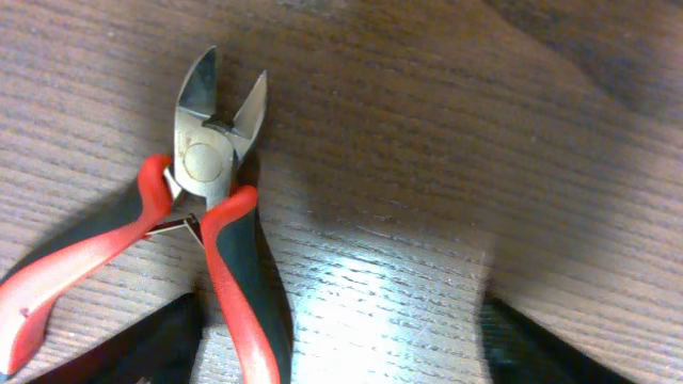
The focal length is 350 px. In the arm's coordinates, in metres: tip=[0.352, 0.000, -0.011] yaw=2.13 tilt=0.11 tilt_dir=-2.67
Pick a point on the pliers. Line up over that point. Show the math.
Pliers: pixel (215, 143)
Spot straight below the gripper: (340, 313)
Error right in the image ≈ -0.026 m
Error up in the image ≈ 0.049 m
Image right, in the arm's axes = (cos(yaw), sin(yaw)) = (cos(2.13), sin(2.13)) = (-0.531, 0.848)
Image up, in the arm's axes = (-sin(yaw), cos(yaw)) = (-0.848, -0.531)
Move = error right * image right + error up * image up = -0.026 * (-0.531, 0.848) + 0.049 * (-0.848, -0.531) = (-0.028, -0.048) m
Target = tip + move = (0.352, 0.000) + (-0.028, -0.048) = (0.324, -0.048) m
Distance to move = sqrt((-0.028)^2 + (-0.048)^2) = 0.056 m
Lined up before moving (within 0.02 m)? 0.056 >= 0.02, so no
